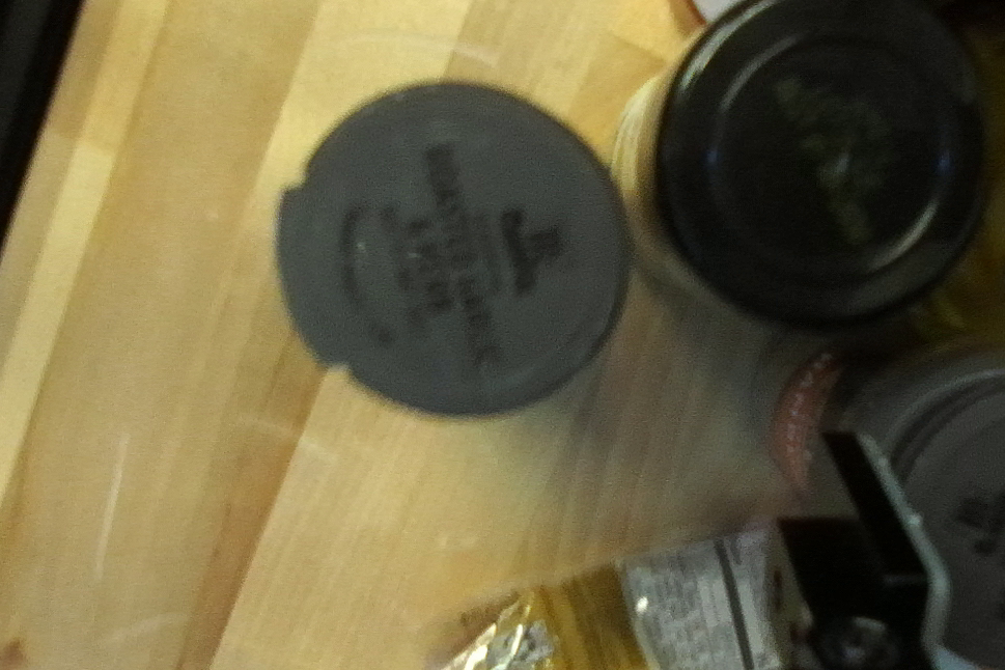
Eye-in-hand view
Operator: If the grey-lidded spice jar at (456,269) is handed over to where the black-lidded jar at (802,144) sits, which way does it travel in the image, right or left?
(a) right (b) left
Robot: a
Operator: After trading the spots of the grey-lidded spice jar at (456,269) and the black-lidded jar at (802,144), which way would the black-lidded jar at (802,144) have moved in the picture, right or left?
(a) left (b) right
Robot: a
